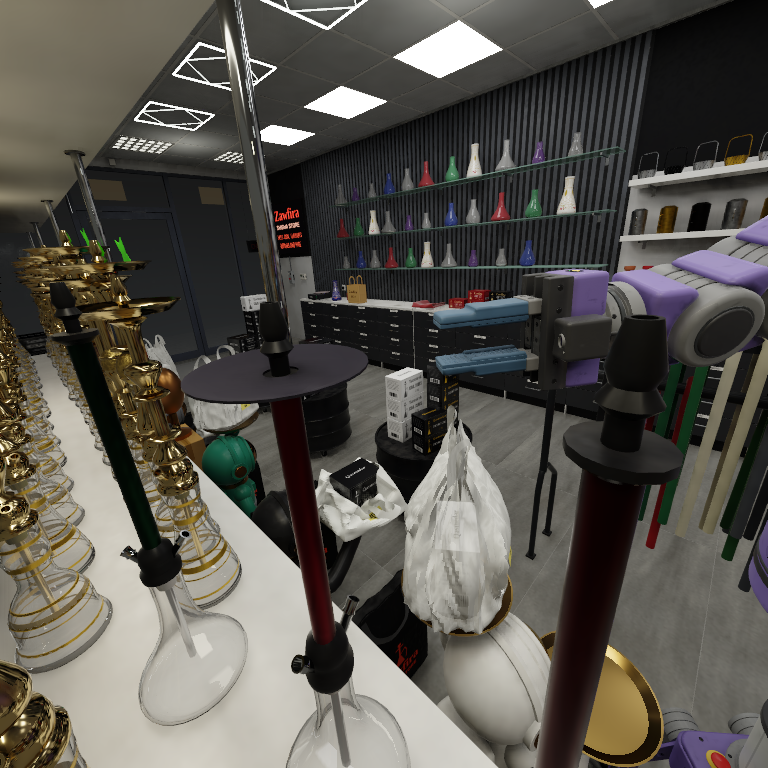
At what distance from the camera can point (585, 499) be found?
17.8 cm

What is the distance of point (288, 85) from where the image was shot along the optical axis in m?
3.035

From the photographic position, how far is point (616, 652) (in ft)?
2.971

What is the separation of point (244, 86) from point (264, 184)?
3.71 inches

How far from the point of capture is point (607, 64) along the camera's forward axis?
106.63 inches

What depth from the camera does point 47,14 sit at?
479 millimetres

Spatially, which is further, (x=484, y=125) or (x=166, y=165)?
(x=166, y=165)

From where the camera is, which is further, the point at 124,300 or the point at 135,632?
the point at 135,632

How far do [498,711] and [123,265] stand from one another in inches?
44.75

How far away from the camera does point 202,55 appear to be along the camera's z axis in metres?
2.515

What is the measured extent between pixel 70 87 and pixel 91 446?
1385 millimetres

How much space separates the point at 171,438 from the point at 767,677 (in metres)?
2.121

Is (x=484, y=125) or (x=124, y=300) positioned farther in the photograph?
(x=484, y=125)

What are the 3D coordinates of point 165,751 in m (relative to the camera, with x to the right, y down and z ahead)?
(-0.347, 0.583, 0.566)

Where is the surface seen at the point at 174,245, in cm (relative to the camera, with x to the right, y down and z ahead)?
(-321.2, -212.4, 547.3)

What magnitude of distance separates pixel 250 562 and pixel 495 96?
4170mm

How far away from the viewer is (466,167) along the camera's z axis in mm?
3698

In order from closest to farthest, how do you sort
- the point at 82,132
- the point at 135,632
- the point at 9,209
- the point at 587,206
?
the point at 135,632 < the point at 82,132 < the point at 9,209 < the point at 587,206

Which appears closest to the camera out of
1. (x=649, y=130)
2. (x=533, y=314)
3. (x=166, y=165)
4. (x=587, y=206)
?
(x=533, y=314)

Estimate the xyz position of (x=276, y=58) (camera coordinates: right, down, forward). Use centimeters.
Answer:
(-78.6, -238.1, 261.1)

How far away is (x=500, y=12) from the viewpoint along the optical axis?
2.247 m

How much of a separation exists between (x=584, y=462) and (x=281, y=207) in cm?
692.8

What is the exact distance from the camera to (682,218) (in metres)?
2.681
